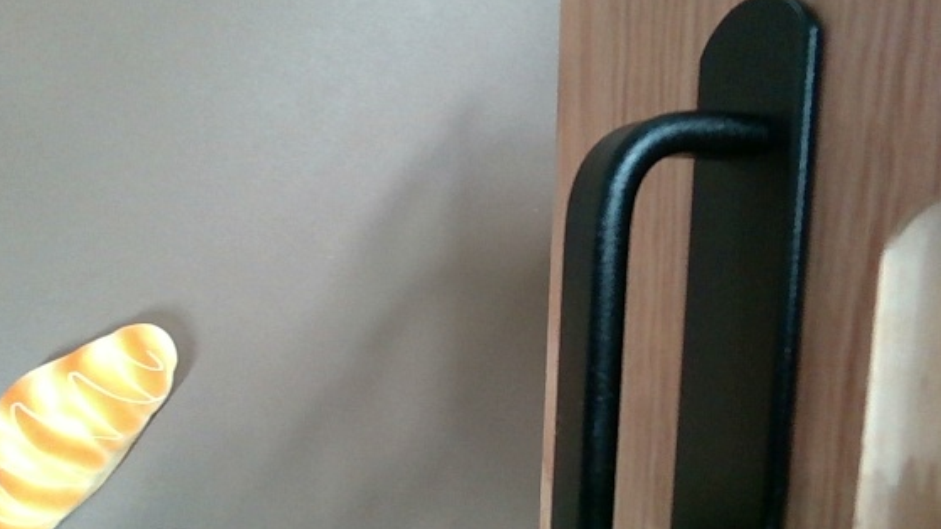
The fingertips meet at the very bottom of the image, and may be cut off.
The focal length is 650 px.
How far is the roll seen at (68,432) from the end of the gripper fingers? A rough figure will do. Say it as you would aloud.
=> two hundred sixteen millimetres
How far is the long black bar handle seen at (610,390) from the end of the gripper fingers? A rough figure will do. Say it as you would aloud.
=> eighty millimetres
